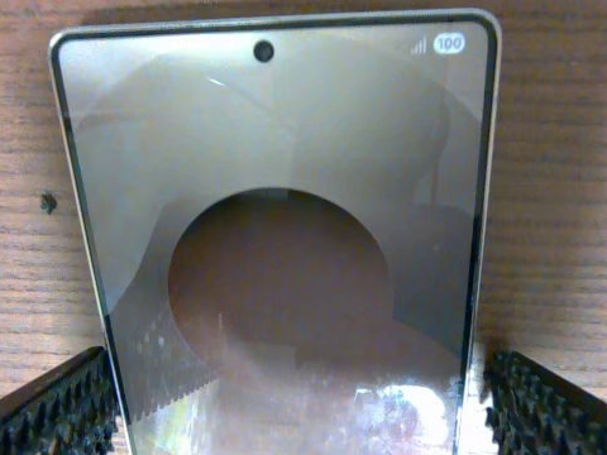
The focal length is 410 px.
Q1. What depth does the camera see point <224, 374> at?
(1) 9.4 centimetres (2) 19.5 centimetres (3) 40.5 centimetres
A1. (1) 9.4 centimetres

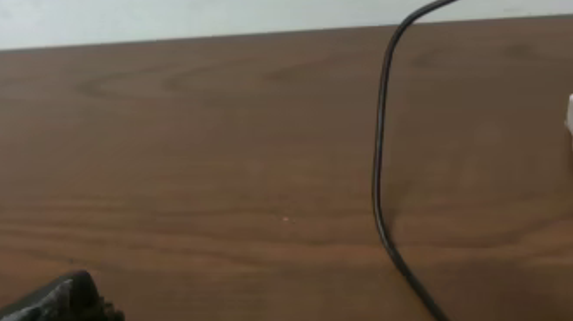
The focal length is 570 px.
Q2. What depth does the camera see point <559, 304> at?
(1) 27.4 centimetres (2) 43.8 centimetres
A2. (1) 27.4 centimetres

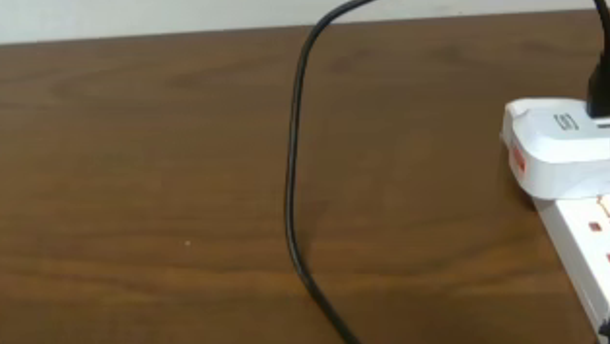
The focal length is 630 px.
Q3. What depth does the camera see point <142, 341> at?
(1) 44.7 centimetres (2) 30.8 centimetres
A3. (2) 30.8 centimetres

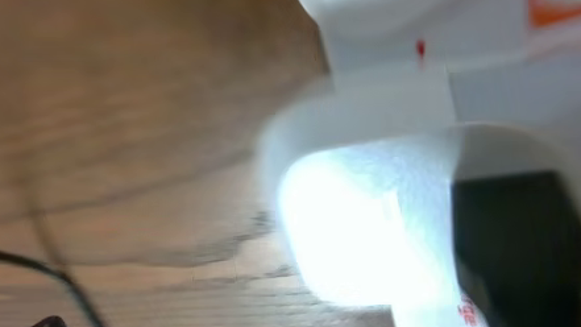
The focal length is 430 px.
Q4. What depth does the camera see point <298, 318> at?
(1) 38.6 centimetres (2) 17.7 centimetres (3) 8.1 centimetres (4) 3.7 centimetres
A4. (2) 17.7 centimetres

